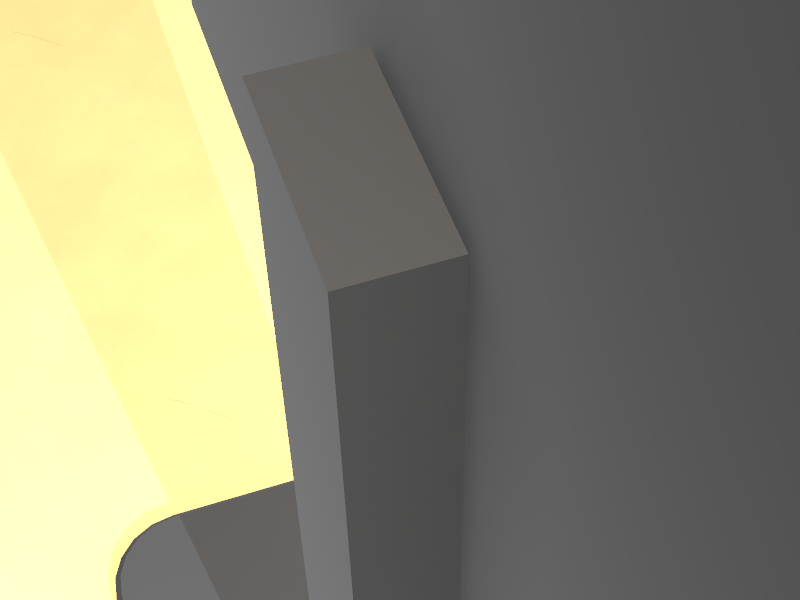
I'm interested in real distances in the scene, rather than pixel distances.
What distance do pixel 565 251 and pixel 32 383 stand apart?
414mm

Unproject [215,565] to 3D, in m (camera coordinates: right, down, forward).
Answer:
(-0.062, 0.090, 0.542)

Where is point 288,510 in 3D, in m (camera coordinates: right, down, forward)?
(-0.039, 0.073, 0.555)

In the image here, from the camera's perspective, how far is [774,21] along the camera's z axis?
0.144 meters

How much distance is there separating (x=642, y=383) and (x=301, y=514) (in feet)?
0.723

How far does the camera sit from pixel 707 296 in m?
0.177

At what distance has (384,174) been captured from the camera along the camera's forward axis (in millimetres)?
284

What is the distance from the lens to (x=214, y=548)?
546 mm

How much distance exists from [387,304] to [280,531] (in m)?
0.288

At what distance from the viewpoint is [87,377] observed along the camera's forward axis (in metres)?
0.604

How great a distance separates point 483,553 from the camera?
335 mm

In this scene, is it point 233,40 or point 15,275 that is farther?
point 15,275

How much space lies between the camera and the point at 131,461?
1.904 feet

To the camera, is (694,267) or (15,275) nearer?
(694,267)

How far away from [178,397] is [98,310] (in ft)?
0.178

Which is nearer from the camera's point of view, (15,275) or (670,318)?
(670,318)

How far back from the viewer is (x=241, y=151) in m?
0.676

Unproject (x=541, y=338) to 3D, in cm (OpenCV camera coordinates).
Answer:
(2.2, 0.6, 24.8)

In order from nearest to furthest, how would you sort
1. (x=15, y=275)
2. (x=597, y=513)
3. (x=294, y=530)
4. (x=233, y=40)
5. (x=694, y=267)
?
(x=694, y=267), (x=597, y=513), (x=233, y=40), (x=294, y=530), (x=15, y=275)

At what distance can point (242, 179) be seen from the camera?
2.186 ft

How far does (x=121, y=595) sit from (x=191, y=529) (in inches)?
1.29

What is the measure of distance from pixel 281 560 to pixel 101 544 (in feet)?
0.217

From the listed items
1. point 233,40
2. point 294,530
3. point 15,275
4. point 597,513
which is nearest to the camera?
point 597,513
